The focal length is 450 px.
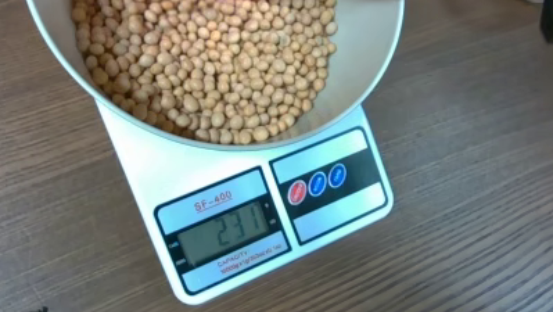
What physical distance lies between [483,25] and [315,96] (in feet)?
0.634

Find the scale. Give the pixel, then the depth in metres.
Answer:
(246, 228), 0.265 metres

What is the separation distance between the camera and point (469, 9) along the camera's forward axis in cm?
35.7

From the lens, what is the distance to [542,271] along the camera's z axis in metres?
0.335

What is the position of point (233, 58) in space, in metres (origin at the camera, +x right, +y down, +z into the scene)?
(-0.023, -0.052, 0.244)

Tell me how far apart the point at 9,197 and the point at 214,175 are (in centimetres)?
11.5

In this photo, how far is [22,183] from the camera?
0.252 meters

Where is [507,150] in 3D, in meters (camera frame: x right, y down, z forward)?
(0.177, -0.004, 0.344)

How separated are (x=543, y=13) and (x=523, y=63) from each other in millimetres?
257

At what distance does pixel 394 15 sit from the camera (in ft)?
0.710

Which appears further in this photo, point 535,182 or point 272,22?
point 535,182

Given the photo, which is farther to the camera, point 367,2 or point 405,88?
point 405,88

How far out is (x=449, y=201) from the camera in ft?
1.063

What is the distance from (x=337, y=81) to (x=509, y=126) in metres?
0.185

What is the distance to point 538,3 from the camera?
1.224 feet

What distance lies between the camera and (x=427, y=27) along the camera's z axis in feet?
1.126

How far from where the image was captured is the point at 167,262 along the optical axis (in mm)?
250

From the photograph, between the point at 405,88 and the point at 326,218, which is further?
the point at 405,88
